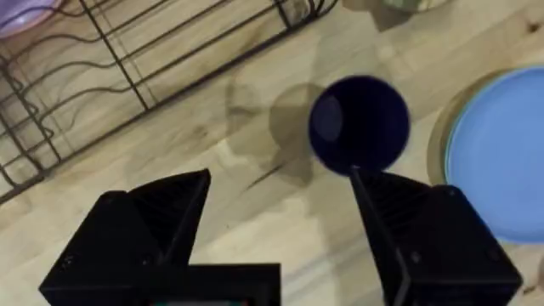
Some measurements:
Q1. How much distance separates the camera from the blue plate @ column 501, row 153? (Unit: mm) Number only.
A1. 323

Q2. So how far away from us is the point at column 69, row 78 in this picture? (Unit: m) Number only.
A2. 0.329

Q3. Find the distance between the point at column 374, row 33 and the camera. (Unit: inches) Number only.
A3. 12.3

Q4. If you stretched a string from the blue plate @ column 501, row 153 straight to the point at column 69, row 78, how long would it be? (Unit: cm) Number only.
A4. 46.1

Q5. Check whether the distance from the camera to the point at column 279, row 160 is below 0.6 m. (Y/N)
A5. Y

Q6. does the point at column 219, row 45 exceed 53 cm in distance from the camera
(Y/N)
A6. N

